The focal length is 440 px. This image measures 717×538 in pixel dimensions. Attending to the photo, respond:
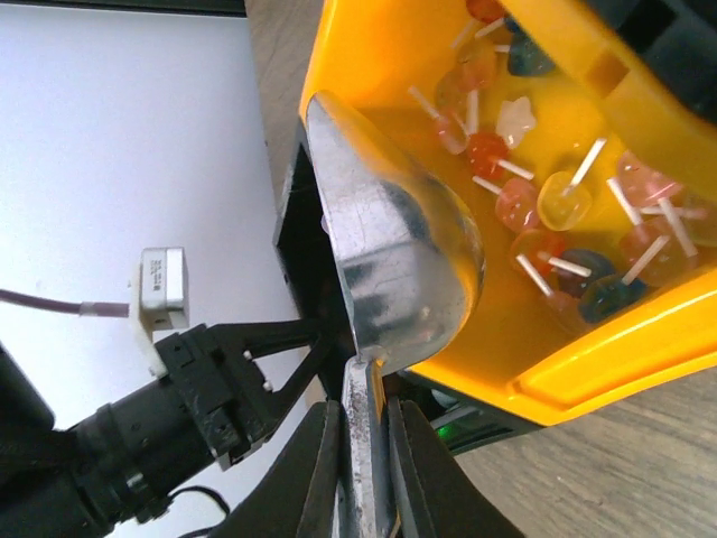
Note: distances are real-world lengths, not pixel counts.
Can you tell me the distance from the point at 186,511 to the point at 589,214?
685 millimetres

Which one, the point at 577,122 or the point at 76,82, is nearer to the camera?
the point at 577,122

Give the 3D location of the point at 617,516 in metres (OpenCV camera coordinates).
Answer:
(0.113, 0.107, 0.187)

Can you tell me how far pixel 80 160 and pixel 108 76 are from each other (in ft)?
0.365

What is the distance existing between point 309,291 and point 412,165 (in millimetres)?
195

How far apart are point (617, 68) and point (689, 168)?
0.026 m

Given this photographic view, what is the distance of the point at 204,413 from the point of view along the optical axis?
0.205m

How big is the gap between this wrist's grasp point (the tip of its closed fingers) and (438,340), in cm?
2.7

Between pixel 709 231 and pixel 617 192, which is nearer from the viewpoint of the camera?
pixel 709 231

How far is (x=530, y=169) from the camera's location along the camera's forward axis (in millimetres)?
185

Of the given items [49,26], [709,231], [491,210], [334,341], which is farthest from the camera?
[49,26]

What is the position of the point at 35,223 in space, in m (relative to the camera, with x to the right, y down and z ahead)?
(-0.386, -0.055, 0.521)

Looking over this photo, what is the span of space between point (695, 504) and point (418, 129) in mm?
187

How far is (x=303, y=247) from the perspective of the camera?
0.988 feet

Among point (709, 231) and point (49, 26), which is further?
point (49, 26)

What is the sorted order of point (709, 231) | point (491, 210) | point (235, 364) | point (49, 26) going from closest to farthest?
1. point (709, 231)
2. point (491, 210)
3. point (235, 364)
4. point (49, 26)

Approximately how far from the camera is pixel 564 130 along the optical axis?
16.7 centimetres

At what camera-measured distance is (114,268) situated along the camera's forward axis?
56.1 cm

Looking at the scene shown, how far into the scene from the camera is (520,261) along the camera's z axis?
0.614 feet

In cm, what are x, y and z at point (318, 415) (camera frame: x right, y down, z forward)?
(-0.7, 2.7, 8.1)

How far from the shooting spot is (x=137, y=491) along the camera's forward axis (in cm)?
20.8

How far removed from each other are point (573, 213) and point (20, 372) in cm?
24.3

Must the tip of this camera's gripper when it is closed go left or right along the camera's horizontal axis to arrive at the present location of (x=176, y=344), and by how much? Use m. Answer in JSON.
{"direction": "left", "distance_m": 0.091}

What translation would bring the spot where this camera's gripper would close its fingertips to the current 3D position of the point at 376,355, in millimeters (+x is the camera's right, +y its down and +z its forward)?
(3, -15, 3)

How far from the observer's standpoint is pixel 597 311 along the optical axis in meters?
0.162

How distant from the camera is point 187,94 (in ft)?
1.906

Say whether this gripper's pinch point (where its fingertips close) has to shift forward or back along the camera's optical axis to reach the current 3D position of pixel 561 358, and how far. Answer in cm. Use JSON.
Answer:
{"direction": "forward", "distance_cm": 4.9}
